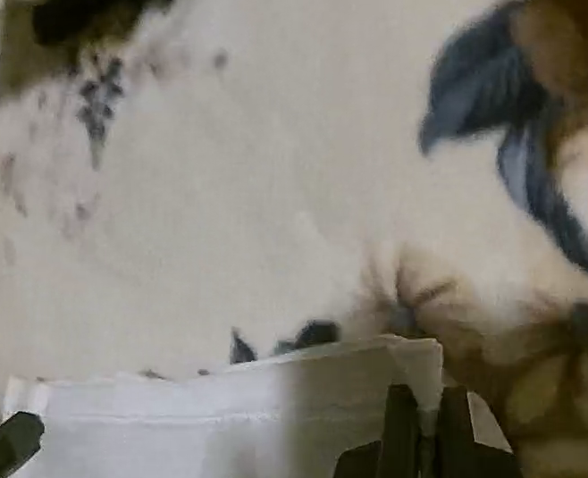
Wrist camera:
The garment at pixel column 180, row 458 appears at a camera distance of 17 centimetres.
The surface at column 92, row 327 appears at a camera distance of 20 centimetres.
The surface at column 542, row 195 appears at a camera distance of 12 centimetres.
